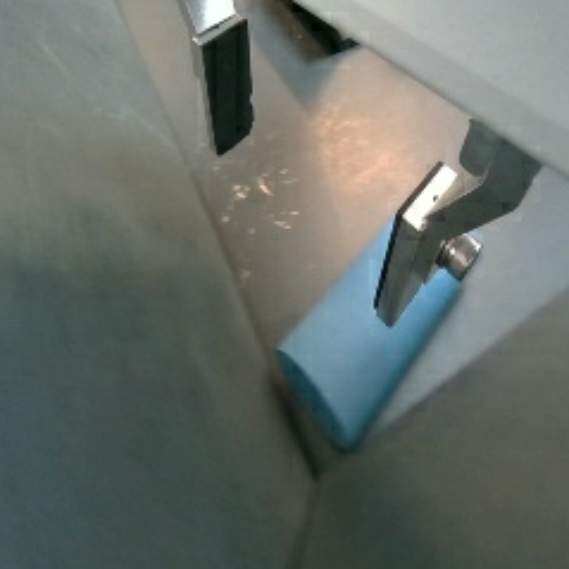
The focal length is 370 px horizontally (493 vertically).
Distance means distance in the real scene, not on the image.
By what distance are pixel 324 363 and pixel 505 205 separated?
0.256 feet

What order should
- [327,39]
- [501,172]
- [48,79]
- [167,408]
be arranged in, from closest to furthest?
1. [501,172]
2. [167,408]
3. [48,79]
4. [327,39]

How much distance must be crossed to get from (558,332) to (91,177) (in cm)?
20.6

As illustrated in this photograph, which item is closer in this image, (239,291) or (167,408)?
(167,408)

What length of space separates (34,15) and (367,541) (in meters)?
0.26

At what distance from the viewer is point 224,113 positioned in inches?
6.45

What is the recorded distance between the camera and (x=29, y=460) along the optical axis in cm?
8.7

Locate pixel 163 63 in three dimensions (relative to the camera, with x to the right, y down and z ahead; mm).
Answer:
(-98, -135, 298)

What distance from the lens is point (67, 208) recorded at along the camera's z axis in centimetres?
14.1

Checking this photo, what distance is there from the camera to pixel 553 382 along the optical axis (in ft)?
0.43

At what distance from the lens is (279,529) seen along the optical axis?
121 millimetres

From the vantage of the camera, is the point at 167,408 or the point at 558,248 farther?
the point at 558,248

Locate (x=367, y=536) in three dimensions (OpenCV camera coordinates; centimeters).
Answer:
(2.5, 5.7, 11.2)

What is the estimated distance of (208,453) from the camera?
0.12 metres

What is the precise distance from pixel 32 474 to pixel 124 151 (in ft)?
0.45

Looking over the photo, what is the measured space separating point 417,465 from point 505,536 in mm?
37

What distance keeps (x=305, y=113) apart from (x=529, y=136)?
0.707ft

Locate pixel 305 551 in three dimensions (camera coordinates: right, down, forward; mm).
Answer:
(7, 64, 118)

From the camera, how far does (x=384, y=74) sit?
27.9 centimetres

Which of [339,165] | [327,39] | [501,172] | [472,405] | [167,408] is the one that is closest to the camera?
[501,172]

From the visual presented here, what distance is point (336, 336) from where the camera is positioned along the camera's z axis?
0.15 metres

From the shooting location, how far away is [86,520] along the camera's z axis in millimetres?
88

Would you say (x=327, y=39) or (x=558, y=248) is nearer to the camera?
(x=558, y=248)
